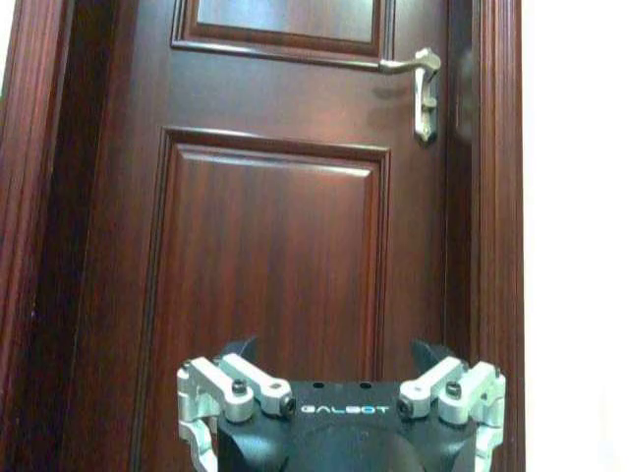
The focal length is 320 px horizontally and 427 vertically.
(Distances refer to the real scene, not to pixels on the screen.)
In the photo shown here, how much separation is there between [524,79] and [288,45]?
437 millimetres

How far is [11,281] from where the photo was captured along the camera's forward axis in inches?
17.97

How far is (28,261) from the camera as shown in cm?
46.6

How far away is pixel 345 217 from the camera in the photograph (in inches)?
24.07

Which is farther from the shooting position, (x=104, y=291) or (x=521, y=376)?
(x=104, y=291)

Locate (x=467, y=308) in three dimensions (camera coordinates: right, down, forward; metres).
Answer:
(0.241, 0.084, 0.519)

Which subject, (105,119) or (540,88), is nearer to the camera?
(540,88)

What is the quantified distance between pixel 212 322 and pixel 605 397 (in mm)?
658

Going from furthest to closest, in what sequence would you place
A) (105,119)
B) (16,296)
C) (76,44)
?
(105,119), (76,44), (16,296)

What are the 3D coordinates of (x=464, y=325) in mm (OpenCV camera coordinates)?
(239, 107, 525)

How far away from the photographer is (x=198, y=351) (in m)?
0.574

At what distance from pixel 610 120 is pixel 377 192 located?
410 millimetres

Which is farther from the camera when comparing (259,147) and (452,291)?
(259,147)

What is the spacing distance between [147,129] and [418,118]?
52.5 centimetres

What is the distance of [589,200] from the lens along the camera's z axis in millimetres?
537

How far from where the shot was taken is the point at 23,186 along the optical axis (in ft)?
1.545

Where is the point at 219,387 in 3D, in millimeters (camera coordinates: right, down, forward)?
(-42, 47, 133)

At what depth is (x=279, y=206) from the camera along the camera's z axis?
1.991 ft

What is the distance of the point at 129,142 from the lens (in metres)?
0.601

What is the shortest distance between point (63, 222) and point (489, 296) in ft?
2.272

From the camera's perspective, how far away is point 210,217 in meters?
0.598

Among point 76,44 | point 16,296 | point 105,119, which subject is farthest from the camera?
point 105,119

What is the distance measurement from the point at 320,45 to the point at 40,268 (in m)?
0.564
